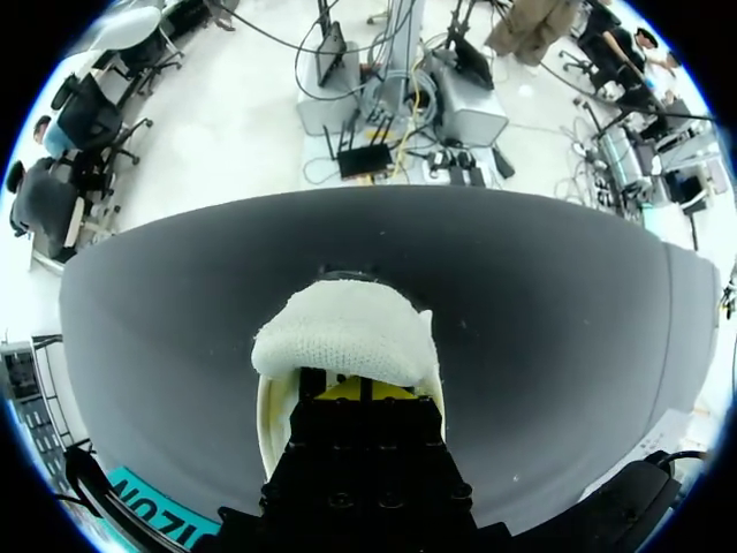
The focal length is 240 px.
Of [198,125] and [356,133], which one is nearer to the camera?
[356,133]

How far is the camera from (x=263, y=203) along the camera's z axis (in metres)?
0.17

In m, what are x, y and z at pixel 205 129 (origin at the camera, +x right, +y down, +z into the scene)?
(-1.002, -0.938, 1.014)

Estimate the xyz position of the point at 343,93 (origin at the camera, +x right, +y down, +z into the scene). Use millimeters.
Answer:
(-84, -622, 622)

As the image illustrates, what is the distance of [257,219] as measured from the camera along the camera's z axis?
6.75 inches

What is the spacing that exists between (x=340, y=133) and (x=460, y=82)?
517 millimetres

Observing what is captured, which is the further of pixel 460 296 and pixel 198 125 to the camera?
pixel 198 125

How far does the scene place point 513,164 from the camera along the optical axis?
0.94 meters

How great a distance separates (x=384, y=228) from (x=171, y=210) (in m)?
1.43

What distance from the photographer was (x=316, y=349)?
6.8 cm

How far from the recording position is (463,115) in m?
0.66

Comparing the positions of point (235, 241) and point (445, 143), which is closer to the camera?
point (235, 241)

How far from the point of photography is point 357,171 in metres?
0.82

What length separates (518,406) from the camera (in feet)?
0.52

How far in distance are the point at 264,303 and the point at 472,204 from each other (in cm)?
17.4

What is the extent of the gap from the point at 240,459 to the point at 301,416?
6.74 inches

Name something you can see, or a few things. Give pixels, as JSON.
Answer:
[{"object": "shoebox", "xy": [149, 507]}, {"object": "shoe", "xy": [346, 334]}]

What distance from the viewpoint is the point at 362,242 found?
0.17 meters
